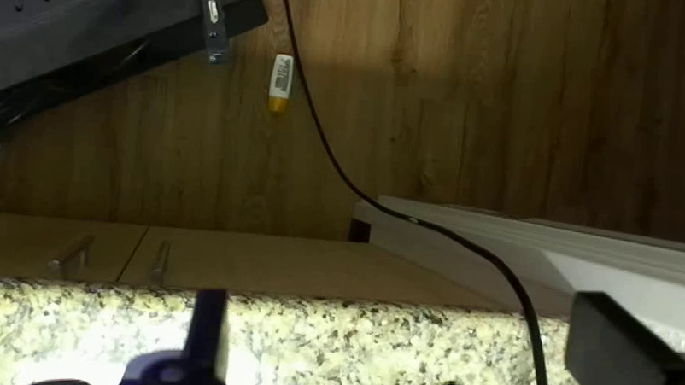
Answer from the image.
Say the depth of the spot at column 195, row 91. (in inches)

I'd say 55.7 in.

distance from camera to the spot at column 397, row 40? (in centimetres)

153.5 cm, roughly.

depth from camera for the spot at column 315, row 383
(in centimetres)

It's about 49.7 cm away.

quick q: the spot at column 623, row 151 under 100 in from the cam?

yes

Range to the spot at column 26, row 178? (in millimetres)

1336 mm.

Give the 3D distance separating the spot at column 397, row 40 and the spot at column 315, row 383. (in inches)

It's about 45.9 in.

